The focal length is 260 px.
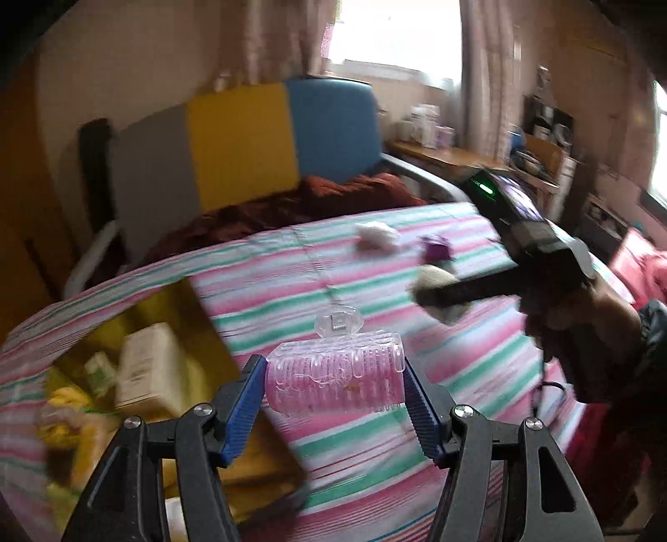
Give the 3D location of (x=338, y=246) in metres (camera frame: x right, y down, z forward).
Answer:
(0.011, -0.077, 0.426)

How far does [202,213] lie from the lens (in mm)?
836

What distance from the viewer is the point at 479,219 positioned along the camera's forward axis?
1.721 ft

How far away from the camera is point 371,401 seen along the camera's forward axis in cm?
10.1

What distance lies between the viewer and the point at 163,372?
0.20m

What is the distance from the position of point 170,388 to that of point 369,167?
1.03m

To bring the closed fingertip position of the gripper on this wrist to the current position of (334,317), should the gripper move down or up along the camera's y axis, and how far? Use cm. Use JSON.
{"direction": "up", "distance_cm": 2.0}

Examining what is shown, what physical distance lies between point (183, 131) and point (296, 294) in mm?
832

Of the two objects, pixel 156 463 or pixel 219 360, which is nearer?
pixel 156 463

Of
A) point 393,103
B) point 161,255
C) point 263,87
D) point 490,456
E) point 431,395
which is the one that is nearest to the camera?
point 490,456

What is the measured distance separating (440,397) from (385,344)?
0.04 metres

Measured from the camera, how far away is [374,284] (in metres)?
0.35

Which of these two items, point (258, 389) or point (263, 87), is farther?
point (263, 87)

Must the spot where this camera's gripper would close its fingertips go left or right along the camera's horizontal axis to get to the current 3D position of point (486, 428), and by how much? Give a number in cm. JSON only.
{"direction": "right", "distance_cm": 4.7}

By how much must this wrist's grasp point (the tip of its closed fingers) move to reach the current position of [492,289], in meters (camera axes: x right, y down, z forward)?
(0.112, -0.037, 0.023)

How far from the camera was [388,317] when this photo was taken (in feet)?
1.00

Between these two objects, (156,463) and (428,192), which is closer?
(156,463)

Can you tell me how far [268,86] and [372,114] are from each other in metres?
0.44

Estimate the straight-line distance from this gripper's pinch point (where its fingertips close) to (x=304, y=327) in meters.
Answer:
0.17

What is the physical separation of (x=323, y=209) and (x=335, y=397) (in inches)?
25.58

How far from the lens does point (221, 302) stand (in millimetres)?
329

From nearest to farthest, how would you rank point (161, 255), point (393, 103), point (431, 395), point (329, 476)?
1. point (431, 395)
2. point (329, 476)
3. point (161, 255)
4. point (393, 103)

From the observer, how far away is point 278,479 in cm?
16.3

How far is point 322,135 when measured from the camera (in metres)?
0.85

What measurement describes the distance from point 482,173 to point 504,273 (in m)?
0.08

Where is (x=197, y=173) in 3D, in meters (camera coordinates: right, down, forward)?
(-0.484, -0.429, 0.760)

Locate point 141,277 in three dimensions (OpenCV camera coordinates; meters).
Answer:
(-0.358, -0.028, 0.385)
